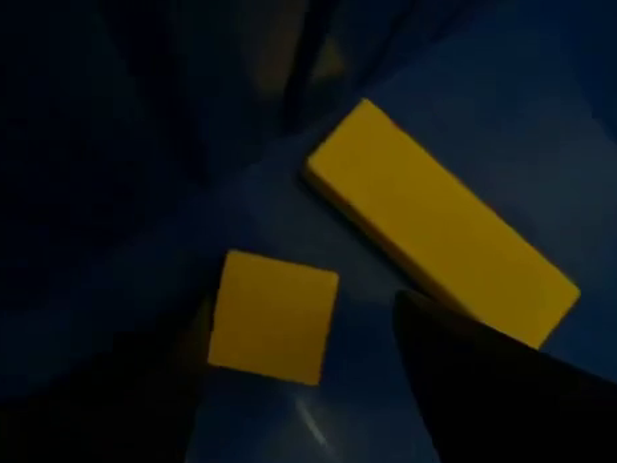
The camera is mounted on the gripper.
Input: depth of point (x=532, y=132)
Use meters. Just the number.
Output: 0.155
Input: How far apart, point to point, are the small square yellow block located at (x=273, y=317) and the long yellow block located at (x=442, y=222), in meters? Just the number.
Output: 0.058
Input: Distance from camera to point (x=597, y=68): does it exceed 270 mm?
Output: No.
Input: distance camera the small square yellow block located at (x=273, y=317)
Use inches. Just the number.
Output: 4.3
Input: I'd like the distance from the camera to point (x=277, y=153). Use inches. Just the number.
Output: 5.5
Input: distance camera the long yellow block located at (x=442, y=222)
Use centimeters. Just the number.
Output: 13.1
